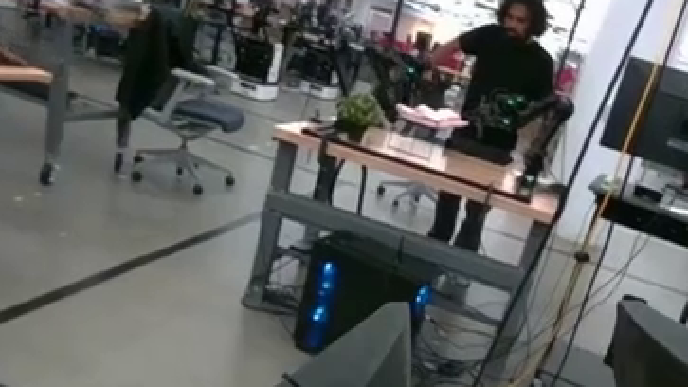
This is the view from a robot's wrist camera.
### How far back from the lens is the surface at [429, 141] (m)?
2.965 metres

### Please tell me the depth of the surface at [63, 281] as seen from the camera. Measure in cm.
271.8 centimetres

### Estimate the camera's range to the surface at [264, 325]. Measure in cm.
271.0 centimetres

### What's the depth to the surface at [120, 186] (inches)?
153.2 inches

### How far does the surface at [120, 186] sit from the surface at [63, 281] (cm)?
125.0 centimetres

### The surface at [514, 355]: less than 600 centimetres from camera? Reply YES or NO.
YES

